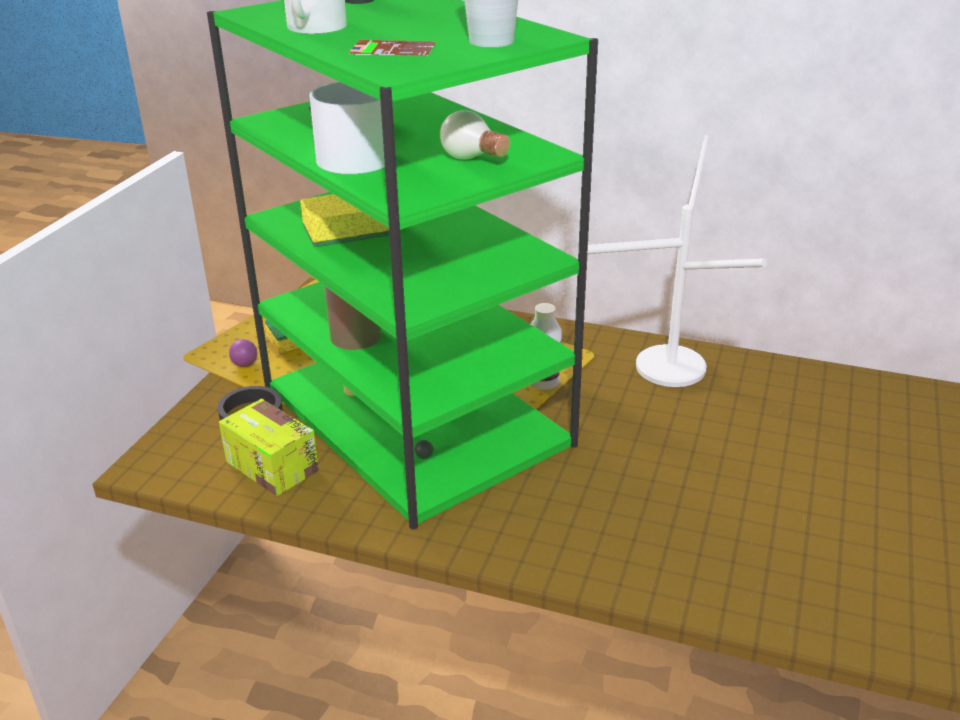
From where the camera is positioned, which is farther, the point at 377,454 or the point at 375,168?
the point at 377,454

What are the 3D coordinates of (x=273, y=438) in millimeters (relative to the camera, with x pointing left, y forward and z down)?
(272, 1306, 103)

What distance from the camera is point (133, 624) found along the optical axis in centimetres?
190.7

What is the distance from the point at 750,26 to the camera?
5.173 ft

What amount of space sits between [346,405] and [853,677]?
0.765 metres

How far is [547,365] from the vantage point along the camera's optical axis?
4.239 feet

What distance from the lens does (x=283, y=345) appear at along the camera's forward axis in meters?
1.604

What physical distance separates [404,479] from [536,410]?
0.238 meters

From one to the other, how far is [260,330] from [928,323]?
1.136m

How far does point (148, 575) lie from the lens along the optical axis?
1.927 m

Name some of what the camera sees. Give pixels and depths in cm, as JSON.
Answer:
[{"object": "mug", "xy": [346, 129], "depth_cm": 110.6}, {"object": "sponge", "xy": [337, 221], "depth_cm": 127.5}]

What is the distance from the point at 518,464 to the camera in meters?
1.338

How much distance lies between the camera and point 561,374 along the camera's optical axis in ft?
5.082

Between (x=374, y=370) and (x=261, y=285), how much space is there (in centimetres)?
190.8

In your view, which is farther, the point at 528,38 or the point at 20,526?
the point at 20,526

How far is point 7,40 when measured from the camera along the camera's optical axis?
14.179ft

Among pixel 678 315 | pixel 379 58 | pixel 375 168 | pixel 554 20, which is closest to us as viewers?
pixel 379 58

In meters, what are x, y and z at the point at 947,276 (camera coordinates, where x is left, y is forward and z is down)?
(-0.789, 1.677, -0.141)
